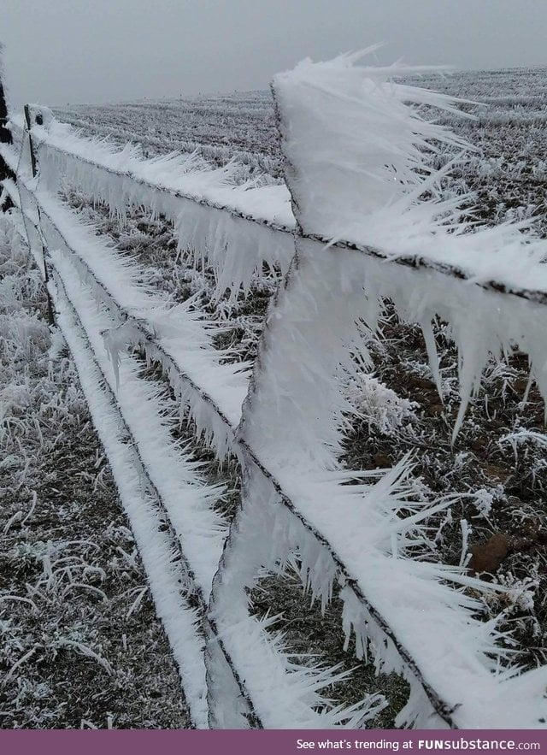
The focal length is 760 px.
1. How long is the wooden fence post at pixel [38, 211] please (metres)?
Roughly 1.10 m.
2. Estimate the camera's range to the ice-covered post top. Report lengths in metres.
Its depth is about 1.06 m.
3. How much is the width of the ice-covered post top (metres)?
The ice-covered post top: about 0.27 m.
